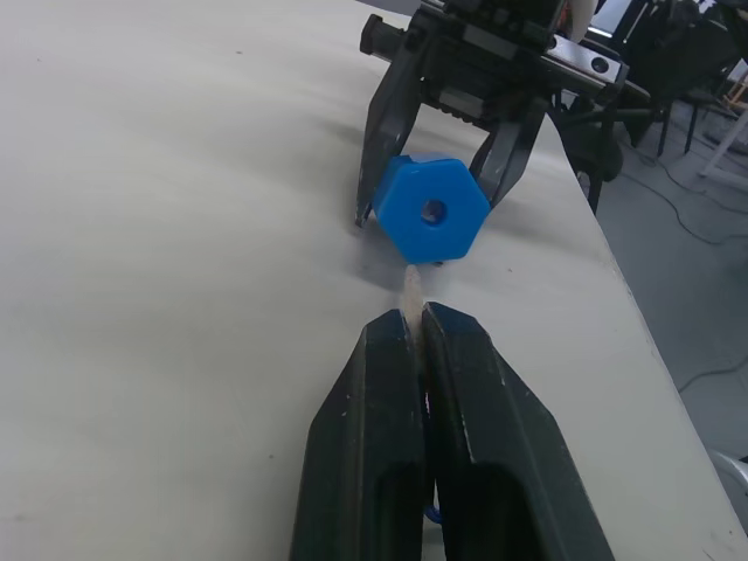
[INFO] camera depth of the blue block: 14.0 cm
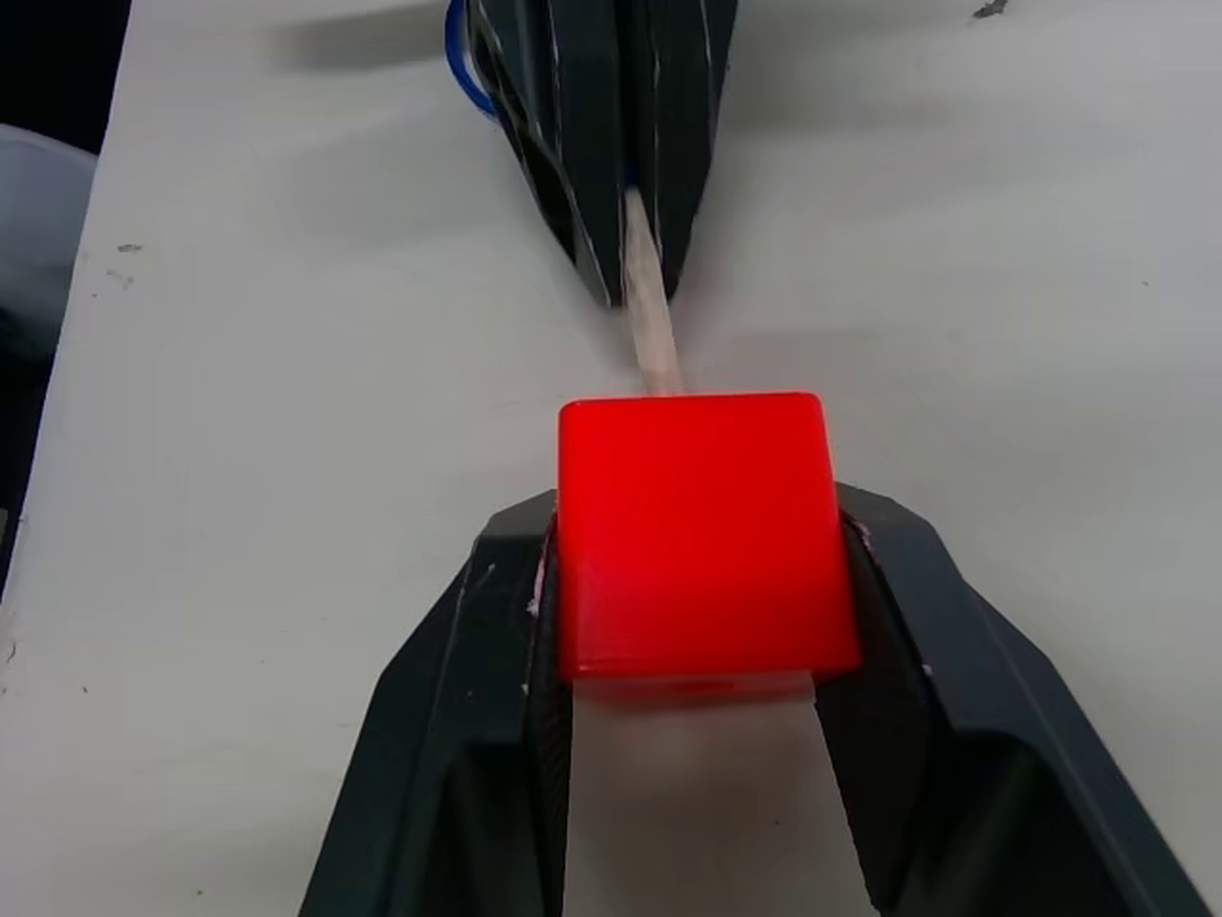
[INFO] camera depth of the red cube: 7.5 cm
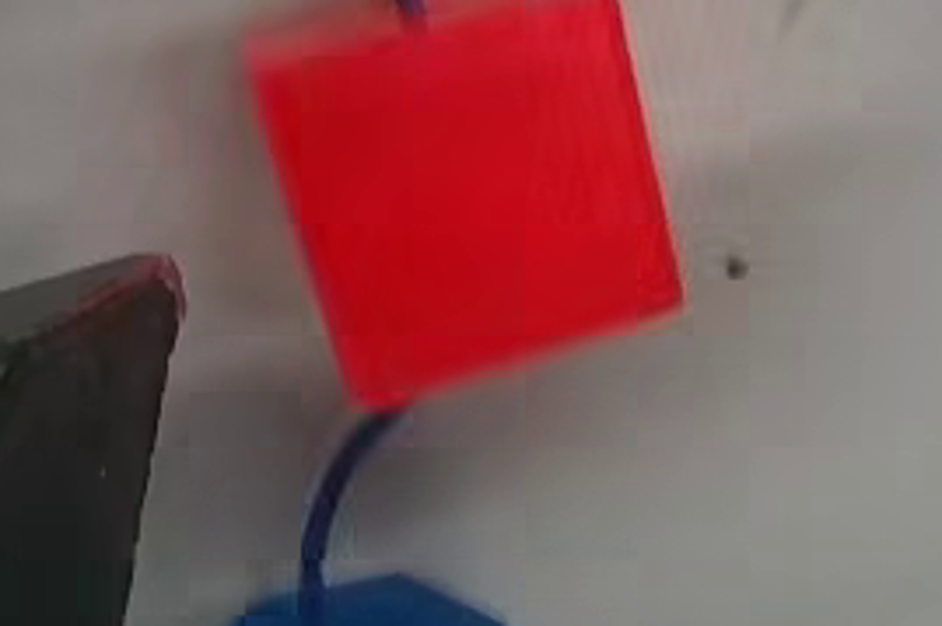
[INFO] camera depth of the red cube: 10.3 cm
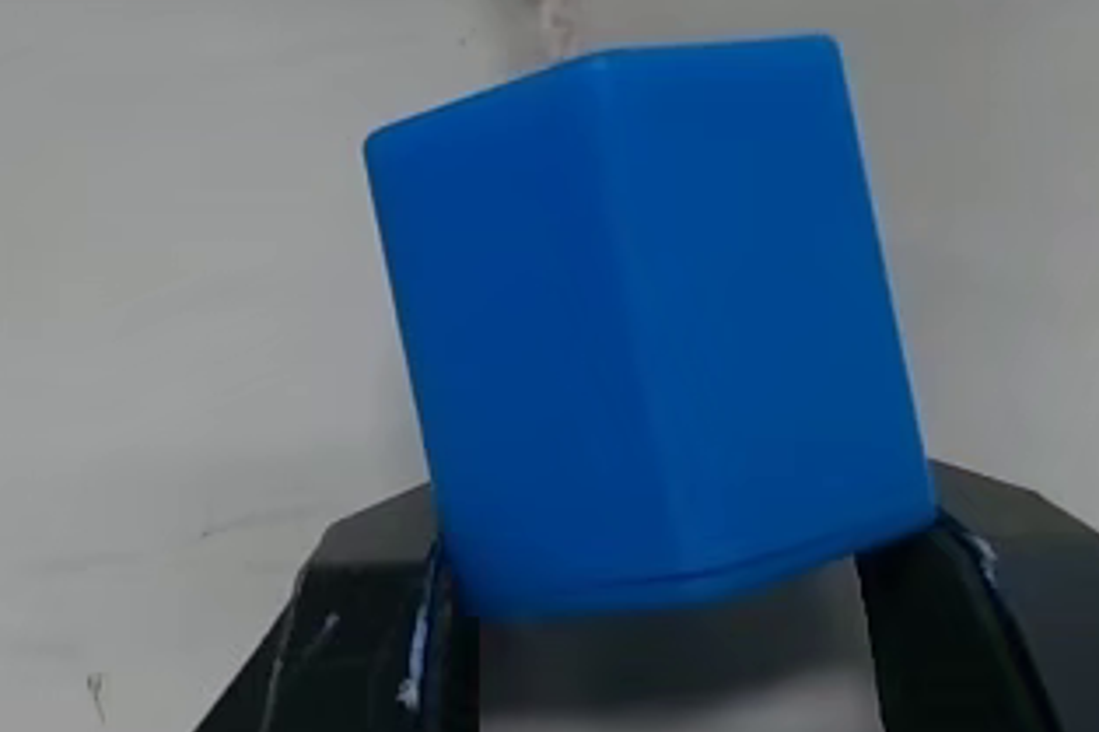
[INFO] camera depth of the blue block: 7.6 cm
